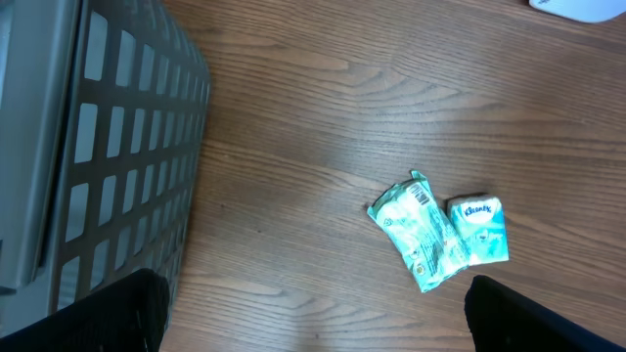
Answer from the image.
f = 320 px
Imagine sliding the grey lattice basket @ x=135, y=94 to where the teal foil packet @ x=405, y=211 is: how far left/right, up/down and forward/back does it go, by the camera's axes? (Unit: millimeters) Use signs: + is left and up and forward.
[-199, -84, 186]
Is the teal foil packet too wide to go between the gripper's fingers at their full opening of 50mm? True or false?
true
